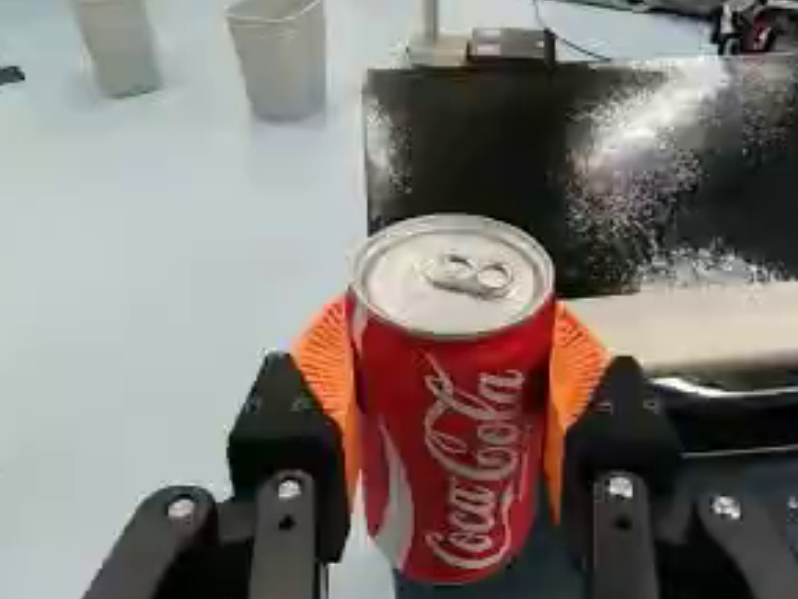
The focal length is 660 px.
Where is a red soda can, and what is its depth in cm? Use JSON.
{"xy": [456, 454], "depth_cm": 19.0}
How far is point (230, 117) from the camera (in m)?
2.315
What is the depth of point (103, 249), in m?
1.669
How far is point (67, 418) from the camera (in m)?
1.240
